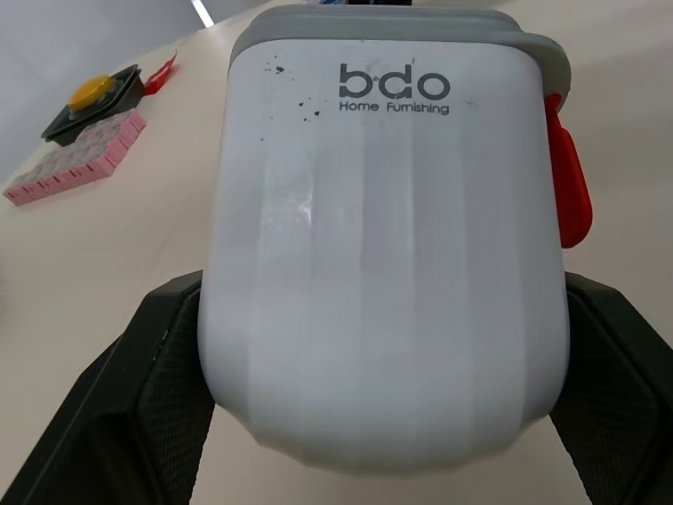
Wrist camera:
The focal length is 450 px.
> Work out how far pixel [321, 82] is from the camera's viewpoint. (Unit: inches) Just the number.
3.1
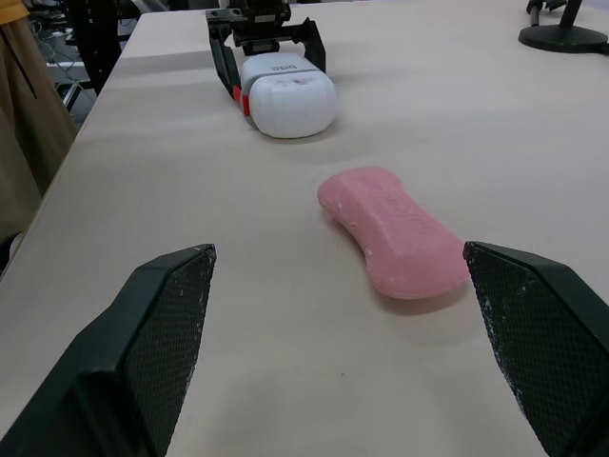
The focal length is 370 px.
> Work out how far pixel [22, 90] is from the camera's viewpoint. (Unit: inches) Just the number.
25.2
